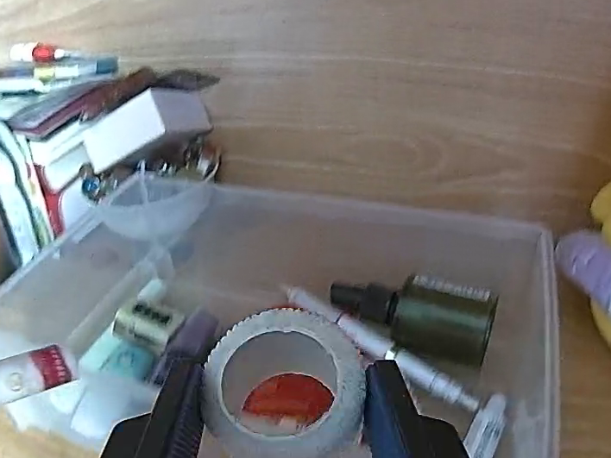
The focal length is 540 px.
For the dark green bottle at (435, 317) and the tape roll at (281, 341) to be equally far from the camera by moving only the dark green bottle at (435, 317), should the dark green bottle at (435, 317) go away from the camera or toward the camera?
toward the camera
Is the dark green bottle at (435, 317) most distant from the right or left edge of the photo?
left
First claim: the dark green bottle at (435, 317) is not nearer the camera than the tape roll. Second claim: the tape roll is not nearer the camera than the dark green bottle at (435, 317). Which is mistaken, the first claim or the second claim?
the second claim
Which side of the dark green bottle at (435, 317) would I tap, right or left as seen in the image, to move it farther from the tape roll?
left
